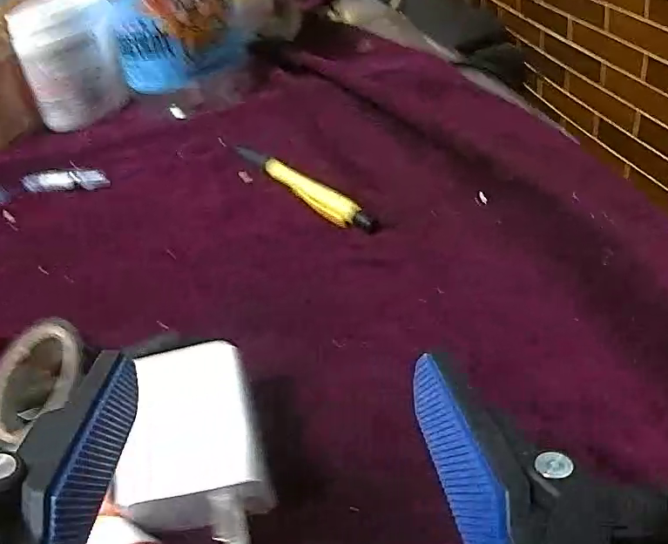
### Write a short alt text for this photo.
A gripper with blue ridged pads reaches over a dark purple cloth scattered with small items.

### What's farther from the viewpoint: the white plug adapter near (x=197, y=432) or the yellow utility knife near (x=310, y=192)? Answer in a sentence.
Given the white plug adapter near (x=197, y=432) and the yellow utility knife near (x=310, y=192), the farther one from the lens is the yellow utility knife.

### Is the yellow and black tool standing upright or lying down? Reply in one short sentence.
It is lying down on the cloth.

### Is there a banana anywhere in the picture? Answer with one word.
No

